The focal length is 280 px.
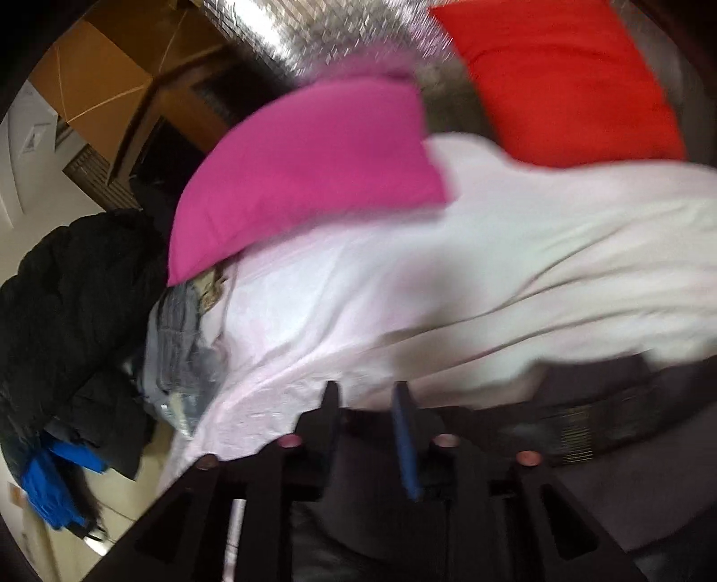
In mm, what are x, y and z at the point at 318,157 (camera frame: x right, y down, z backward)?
(-35, -121, -187)

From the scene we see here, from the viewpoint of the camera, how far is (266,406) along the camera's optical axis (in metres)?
0.280

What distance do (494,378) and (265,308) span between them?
267 millimetres

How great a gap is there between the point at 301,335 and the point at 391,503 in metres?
0.217

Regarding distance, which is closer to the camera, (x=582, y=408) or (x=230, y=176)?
(x=582, y=408)

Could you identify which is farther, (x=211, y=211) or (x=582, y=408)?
(x=211, y=211)

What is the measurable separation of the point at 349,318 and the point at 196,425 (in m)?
0.300

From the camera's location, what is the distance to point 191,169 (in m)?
0.477

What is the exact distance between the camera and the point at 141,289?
13.49 inches

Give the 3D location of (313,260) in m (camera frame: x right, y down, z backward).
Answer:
(-0.053, -0.054, -0.276)

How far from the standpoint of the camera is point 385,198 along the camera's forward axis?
0.180 meters

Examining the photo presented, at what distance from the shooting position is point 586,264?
169mm

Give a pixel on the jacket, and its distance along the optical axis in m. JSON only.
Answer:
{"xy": [582, 430], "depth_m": 0.109}

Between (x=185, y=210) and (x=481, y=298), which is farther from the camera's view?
(x=185, y=210)

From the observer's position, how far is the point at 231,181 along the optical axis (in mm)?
221

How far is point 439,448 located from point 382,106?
0.265m

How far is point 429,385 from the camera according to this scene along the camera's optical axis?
198 millimetres

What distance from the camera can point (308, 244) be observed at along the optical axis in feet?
0.908
